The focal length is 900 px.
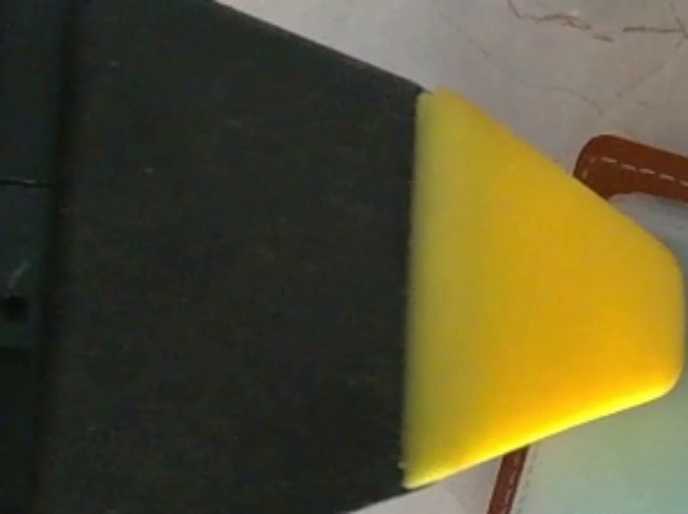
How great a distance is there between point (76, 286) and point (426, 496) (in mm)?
104

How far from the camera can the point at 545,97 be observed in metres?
0.142

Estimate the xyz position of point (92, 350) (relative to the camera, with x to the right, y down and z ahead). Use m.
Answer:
(-0.021, 0.008, 0.078)

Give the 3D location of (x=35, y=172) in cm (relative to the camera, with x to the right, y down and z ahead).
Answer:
(-2.9, -0.8, 8.8)

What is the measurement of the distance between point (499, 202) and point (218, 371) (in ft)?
0.094

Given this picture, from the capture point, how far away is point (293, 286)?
78 millimetres

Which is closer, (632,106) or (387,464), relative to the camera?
(387,464)

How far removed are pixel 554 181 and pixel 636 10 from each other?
5.6 centimetres

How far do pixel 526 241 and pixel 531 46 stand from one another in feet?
0.237

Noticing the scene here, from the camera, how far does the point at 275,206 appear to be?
0.080m

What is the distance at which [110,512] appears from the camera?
7.6 cm

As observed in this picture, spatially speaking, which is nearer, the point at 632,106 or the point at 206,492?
the point at 206,492

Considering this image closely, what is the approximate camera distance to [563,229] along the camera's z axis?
0.085 metres

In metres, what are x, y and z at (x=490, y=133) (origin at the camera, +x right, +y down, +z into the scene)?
(0.013, -0.011, 0.080)

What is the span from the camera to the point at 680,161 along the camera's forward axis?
0.117m

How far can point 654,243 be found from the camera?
0.312ft

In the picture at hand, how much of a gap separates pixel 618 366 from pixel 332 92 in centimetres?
3.9

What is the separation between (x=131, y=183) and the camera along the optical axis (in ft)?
0.264

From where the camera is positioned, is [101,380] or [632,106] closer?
[101,380]

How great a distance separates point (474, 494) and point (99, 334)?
0.312 ft

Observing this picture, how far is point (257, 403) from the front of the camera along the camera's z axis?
7.7 centimetres
